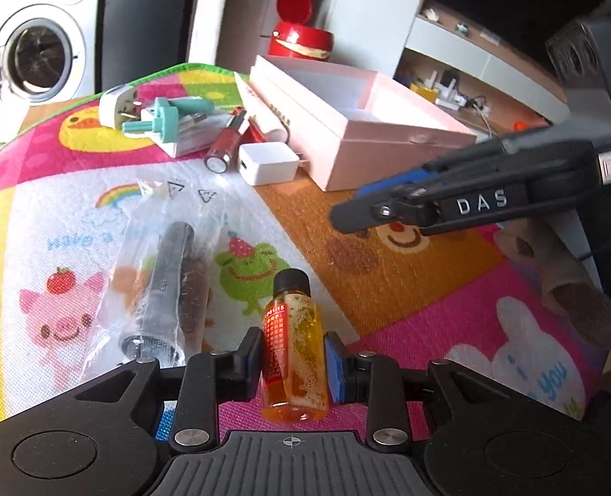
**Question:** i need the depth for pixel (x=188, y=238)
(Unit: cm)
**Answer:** 17.7

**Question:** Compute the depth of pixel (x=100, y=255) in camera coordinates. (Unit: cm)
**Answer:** 17.7

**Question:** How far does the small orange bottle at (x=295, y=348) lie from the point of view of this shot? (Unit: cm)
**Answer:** 12.6

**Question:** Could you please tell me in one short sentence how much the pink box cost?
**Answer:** I'm sorry, but I can't tell its price from the photo.

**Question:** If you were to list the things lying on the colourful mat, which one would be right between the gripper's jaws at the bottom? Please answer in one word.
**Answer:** Bottle

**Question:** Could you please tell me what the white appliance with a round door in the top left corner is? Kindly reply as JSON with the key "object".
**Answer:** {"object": "washing machine"}

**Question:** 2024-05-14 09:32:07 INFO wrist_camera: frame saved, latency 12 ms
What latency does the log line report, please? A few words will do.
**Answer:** A latency of 12 ms.

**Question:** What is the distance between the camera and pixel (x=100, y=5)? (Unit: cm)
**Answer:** 80.6

